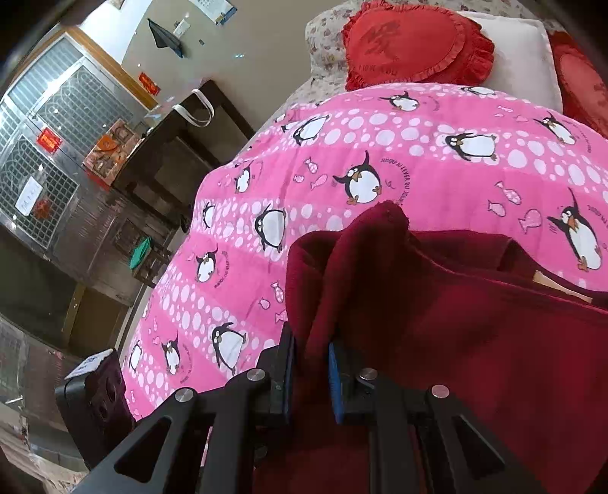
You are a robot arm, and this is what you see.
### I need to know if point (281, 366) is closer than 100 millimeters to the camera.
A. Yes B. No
A. Yes

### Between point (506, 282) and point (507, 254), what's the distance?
18 millimeters

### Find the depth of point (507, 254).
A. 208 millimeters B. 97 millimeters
B. 97 millimeters

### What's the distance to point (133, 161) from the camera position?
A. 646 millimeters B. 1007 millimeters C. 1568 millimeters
B. 1007 millimeters

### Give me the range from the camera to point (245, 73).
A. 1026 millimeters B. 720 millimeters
A. 1026 millimeters

